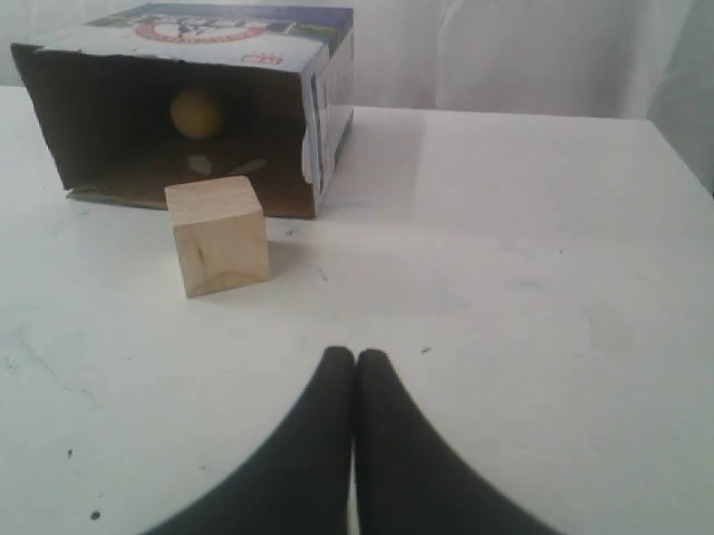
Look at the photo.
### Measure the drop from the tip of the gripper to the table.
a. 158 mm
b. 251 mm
a.

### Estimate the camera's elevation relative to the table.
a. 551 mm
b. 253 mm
b.

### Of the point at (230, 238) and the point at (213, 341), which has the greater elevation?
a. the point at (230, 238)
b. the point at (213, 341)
a.

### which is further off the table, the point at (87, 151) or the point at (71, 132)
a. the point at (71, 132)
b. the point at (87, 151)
a.

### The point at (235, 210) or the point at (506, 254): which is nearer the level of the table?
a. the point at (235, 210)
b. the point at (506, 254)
b.

